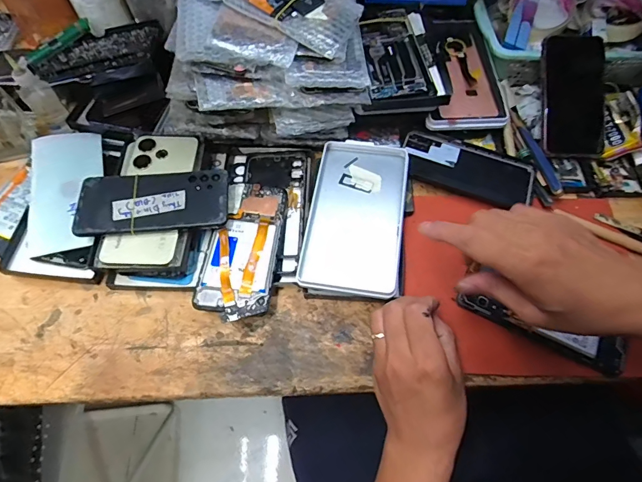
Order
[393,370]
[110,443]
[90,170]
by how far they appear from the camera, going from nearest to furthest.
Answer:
[393,370]
[90,170]
[110,443]

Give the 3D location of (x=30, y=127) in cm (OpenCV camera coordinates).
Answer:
(-37.4, -14.6, 51.4)

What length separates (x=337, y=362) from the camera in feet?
1.304

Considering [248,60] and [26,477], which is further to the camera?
[26,477]

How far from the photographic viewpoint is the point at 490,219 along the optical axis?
1.061 ft

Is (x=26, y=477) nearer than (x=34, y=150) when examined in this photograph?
No

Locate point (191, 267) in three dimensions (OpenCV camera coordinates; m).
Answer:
(-0.142, 0.028, 0.441)

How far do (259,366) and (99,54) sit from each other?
46.1 centimetres

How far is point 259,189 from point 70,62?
1.057 ft

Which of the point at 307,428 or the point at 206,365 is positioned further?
the point at 307,428

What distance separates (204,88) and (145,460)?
93.7 centimetres

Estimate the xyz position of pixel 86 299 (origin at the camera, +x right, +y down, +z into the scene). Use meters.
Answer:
(-0.247, 0.061, 0.427)

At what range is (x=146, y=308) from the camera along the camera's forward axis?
16.72 inches

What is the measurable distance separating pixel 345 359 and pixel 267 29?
337 mm

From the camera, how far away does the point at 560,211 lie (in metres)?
0.451

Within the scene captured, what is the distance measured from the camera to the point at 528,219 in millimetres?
318

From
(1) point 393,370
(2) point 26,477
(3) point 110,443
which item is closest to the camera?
(1) point 393,370

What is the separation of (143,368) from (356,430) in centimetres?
34.0

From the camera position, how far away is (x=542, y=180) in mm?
468

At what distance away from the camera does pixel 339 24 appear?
1.286 feet

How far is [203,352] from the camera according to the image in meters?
0.403

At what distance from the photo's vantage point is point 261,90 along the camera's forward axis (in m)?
0.415

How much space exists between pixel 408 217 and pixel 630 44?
40.2 centimetres
